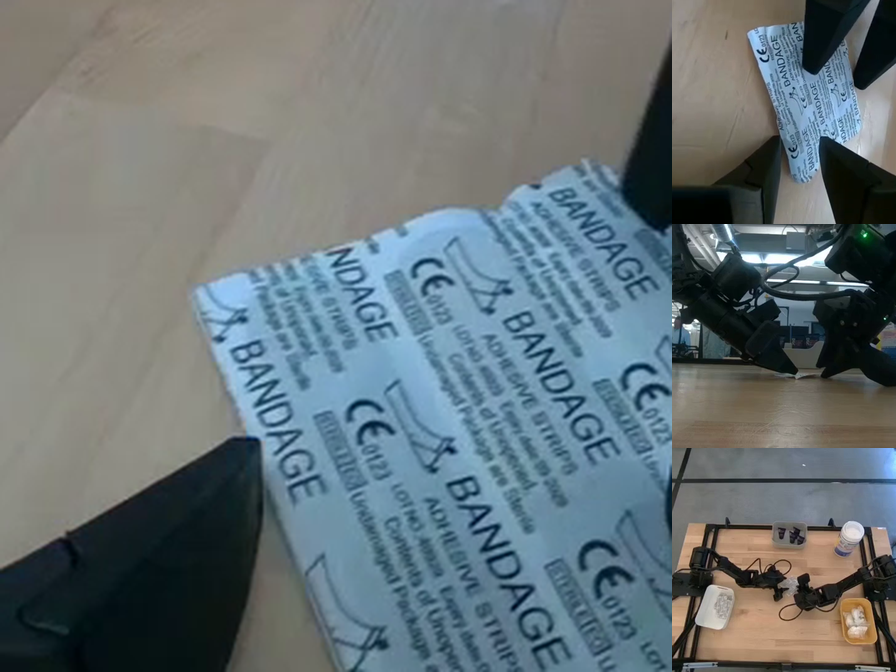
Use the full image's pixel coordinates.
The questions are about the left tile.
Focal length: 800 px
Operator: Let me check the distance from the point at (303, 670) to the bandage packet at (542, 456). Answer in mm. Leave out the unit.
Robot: 36
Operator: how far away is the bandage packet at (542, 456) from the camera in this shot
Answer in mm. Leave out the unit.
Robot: 93
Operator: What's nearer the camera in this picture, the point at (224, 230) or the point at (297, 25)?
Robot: point at (224, 230)
